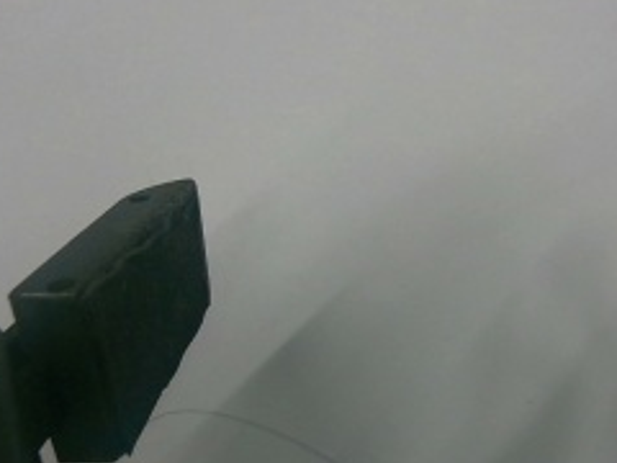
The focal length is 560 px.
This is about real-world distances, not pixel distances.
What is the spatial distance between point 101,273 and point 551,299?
0.089m

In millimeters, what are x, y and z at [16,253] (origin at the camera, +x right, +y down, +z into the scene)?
(-66, 5, 138)

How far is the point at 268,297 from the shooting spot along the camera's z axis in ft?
0.406

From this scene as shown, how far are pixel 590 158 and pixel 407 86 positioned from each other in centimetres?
5.2

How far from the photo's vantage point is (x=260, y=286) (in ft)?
0.411

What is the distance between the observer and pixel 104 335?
7.2 centimetres

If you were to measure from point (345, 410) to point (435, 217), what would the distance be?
0.162 ft

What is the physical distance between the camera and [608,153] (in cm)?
13.3

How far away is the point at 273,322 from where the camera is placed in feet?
0.395

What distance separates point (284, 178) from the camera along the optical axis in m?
0.141

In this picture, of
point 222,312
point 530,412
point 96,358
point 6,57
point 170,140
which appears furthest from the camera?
point 6,57

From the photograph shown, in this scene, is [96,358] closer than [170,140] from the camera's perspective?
Yes

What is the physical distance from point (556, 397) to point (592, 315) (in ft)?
0.067

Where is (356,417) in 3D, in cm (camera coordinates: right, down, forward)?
(0.9, 3.6, 10.7)

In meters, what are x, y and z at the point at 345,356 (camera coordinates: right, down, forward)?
(0.008, 0.026, 0.114)

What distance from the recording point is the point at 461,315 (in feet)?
0.380

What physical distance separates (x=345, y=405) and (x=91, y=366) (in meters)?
0.053

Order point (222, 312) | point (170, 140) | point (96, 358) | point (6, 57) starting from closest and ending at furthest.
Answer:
point (96, 358), point (222, 312), point (170, 140), point (6, 57)

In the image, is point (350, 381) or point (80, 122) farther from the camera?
point (80, 122)

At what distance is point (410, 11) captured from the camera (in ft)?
0.555

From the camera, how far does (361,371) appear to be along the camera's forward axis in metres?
0.112

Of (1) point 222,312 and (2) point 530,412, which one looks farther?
(1) point 222,312

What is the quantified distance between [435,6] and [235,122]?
0.073 metres
